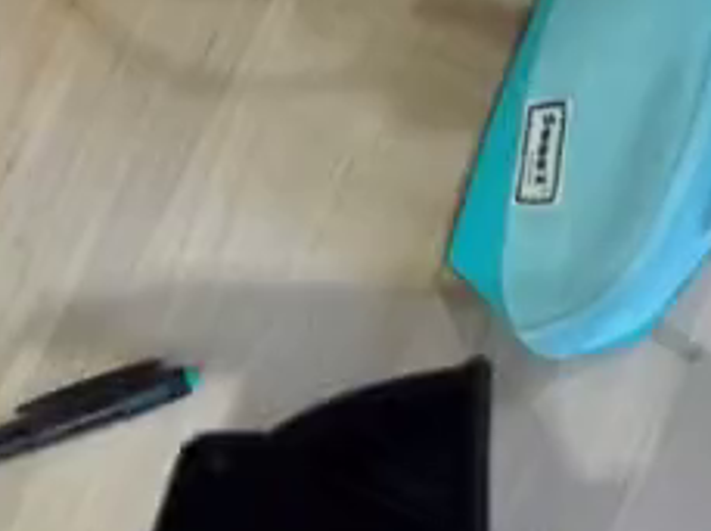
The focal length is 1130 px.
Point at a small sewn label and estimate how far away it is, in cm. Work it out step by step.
Position in the image: (541, 153)
Edge pixels: (537, 204), (545, 102)
Size in pixels = sqrt((545 - 537)^2 + (204 - 102)^2) = 102 px
True size ≈ 3.2 cm
Distance = focal length * true size / size in pixels = 1130 * 3.2 / 102 = 35.5 cm
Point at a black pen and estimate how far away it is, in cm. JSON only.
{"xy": [119, 395], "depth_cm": 36.3}
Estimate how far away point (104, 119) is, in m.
0.380
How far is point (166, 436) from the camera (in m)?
0.373
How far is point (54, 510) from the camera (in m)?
0.365
